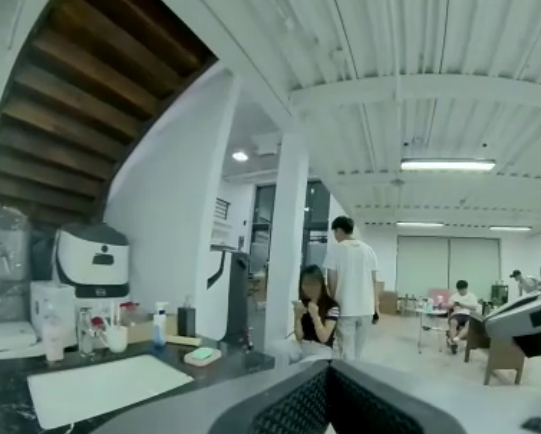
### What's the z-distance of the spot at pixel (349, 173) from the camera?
3.59 m

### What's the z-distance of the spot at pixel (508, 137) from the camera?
1.60 m

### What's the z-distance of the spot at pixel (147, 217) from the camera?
1.84 m

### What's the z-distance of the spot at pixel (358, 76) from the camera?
1.76 m

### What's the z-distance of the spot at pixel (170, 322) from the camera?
1.21 m

